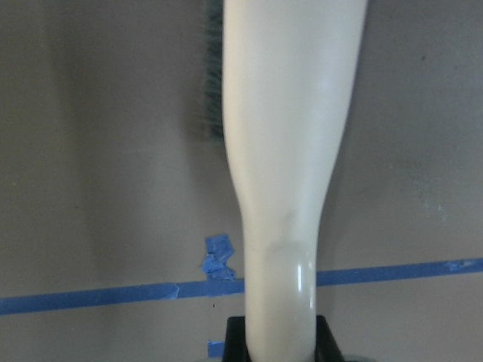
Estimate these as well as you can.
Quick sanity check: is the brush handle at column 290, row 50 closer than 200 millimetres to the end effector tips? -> yes
